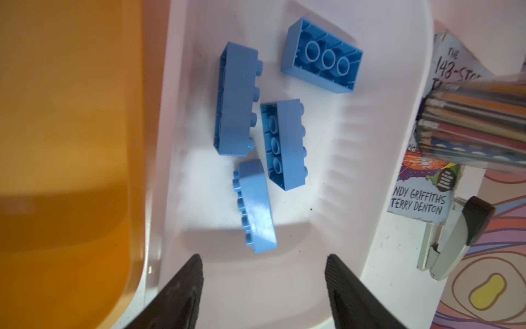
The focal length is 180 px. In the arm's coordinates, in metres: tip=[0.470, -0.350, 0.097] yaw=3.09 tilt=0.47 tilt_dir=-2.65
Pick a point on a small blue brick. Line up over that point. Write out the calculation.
Small blue brick: pixel (249, 182)
Going straight down, the gripper lands at: (228, 204)
Offset right in the picture ~ 0.011 m
Offset up in the picture ~ 0.027 m
Picture right, in the arm's axes = (cos(yaw), sin(yaw)) = (cos(3.09), sin(3.09)) = (-0.999, 0.052)
Picture up, in the arm's axes = (-sin(yaw), cos(yaw)) = (-0.052, -0.999)
Move = offset right * picture right + offset up * picture up = 0.011 * (-0.999, 0.052) + 0.027 * (-0.052, -0.999) = (-0.012, -0.026) m
Target = tip + move = (0.470, -0.350) + (-0.012, -0.026) = (0.458, -0.376) m
Distance to move = sqrt((-0.012)**2 + (-0.026)**2) = 0.029 m
Lined up before moving (within 0.02 m)? 0.029 >= 0.02, so no
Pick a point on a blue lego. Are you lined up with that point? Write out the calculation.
Blue lego: pixel (322, 59)
Going straight down, the gripper lands at: (228, 204)
Offset right in the picture ~ 0.072 m
Offset up in the picture ~ 0.110 m
Picture right, in the arm's axes = (cos(yaw), sin(yaw)) = (cos(3.09), sin(3.09)) = (-0.999, 0.052)
Picture up, in the arm's axes = (-sin(yaw), cos(yaw)) = (-0.052, -0.999)
Move = offset right * picture right + offset up * picture up = 0.072 * (-0.999, 0.052) + 0.110 * (-0.052, -0.999) = (-0.078, -0.106) m
Target = tip + move = (0.470, -0.350) + (-0.078, -0.106) = (0.392, -0.456) m
Distance to move = sqrt((-0.078)**2 + (-0.106)**2) = 0.132 m
Lined up (within 0.02 m)? 0.132 >= 0.02, so no
